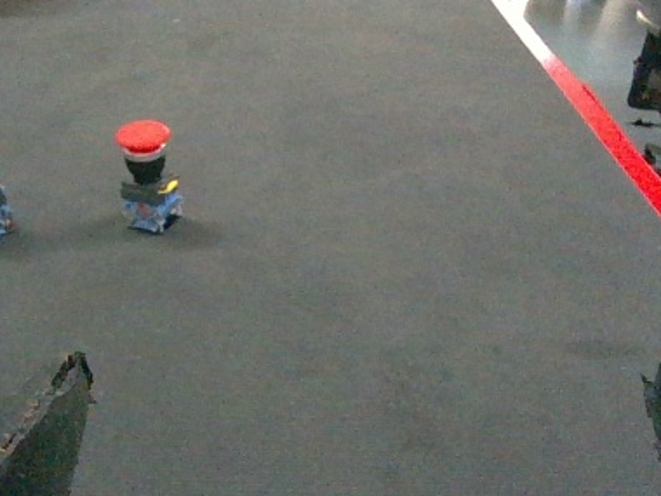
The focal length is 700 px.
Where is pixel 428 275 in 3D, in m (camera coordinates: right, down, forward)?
(0.069, 0.020, 0.499)

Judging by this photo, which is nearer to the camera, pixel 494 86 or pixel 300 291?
pixel 300 291

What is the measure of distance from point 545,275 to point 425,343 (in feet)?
0.404

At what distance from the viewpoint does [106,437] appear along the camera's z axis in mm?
366

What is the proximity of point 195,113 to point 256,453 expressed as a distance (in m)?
0.462

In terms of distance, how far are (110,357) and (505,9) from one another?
0.903 metres

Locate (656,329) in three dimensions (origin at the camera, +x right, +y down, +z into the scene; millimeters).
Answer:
(209, 52, 459)

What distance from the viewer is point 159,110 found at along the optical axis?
73.9cm

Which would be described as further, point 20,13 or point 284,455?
point 20,13

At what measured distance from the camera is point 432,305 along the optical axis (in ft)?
1.539

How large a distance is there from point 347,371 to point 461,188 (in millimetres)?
257

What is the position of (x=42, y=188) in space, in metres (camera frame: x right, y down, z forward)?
(-0.244, -0.050, 0.581)

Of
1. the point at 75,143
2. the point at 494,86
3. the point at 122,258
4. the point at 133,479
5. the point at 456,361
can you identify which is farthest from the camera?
the point at 494,86

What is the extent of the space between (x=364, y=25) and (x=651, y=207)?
0.552 metres

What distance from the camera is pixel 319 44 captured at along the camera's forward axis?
939 mm

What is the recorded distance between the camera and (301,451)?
1.193ft

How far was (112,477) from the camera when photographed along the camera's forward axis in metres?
0.345

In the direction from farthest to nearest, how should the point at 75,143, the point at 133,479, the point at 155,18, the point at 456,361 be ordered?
the point at 155,18 > the point at 75,143 > the point at 456,361 > the point at 133,479

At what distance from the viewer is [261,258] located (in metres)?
0.506

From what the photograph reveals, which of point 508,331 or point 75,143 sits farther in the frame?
point 75,143

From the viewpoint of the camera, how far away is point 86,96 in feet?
2.511

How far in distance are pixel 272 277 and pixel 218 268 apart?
0.130 ft

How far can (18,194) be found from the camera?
0.574 m
